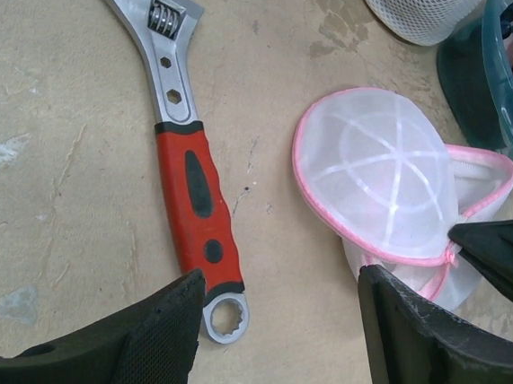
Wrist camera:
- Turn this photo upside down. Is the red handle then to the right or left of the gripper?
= right
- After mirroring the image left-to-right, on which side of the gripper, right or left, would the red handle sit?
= right
